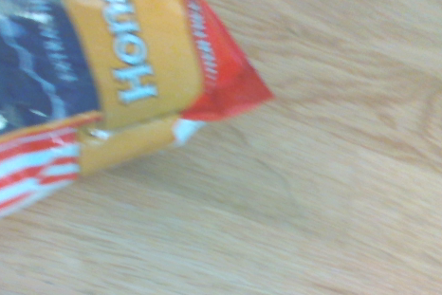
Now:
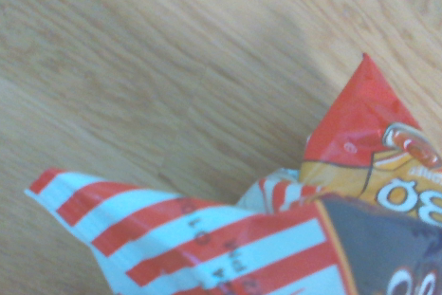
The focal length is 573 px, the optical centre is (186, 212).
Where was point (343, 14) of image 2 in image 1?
out of view
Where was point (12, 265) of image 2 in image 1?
out of view
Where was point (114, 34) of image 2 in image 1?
out of view
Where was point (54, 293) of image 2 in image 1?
out of view
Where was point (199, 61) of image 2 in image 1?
out of view
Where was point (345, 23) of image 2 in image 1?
out of view
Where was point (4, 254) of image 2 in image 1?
out of view
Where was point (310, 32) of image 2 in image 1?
out of view
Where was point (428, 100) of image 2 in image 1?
out of view
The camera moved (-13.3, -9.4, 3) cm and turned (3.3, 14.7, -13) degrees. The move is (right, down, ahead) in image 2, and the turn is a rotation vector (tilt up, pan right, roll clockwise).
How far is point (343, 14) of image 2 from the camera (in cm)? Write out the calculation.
Same point in image 1: out of view, so can't triangulate
Depth ≈ 23.9 cm
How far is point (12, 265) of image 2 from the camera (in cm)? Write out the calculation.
Same point in image 1: out of view, so can't triangulate
Depth ≈ 15.3 cm
